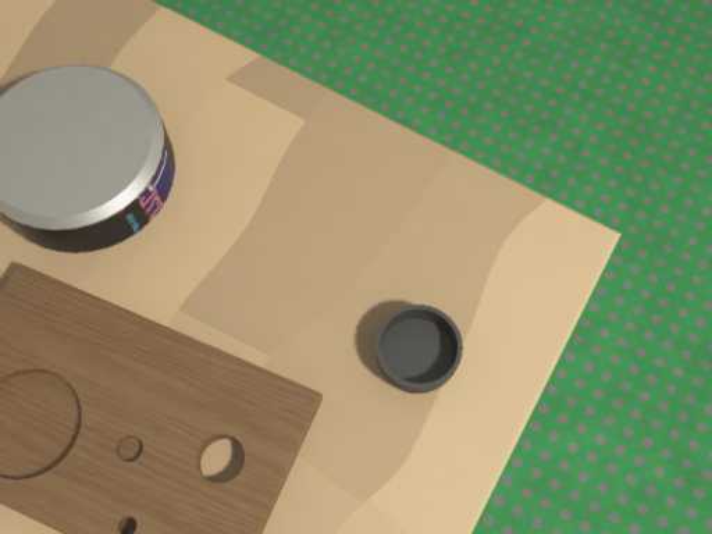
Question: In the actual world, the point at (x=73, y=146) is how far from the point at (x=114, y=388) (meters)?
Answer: 0.109

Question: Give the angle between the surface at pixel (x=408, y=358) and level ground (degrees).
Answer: 0

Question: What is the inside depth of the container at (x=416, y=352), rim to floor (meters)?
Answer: 0.012

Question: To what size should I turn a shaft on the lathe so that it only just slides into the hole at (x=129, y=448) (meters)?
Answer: 0.011

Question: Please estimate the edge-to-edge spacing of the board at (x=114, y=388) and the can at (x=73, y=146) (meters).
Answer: 0.012

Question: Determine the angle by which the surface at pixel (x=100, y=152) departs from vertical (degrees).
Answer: 90

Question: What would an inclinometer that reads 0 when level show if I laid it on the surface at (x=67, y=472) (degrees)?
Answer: 0

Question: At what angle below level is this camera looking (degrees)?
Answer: 68

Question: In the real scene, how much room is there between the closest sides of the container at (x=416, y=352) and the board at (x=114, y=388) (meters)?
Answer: 0.027

